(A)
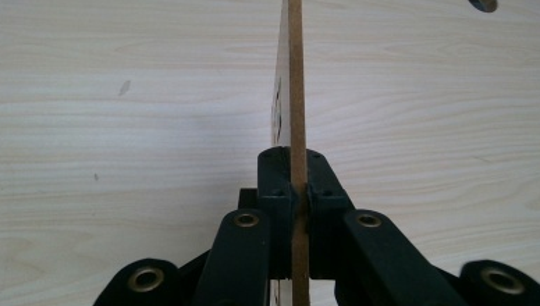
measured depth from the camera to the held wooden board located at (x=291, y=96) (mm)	88
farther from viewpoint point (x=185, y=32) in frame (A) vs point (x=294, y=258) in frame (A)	point (x=185, y=32) in frame (A)
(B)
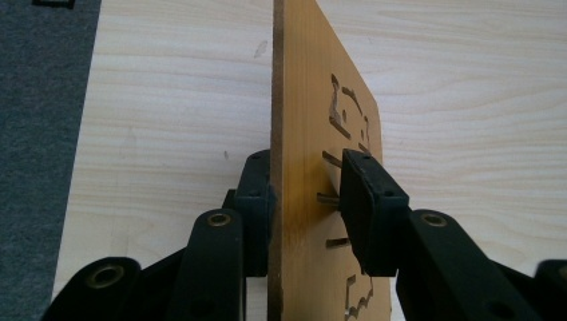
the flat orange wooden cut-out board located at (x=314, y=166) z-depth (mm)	93
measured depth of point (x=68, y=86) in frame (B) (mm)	809
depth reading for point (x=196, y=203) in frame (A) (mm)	242
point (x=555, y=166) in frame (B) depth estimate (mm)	221
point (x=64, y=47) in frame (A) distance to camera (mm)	259
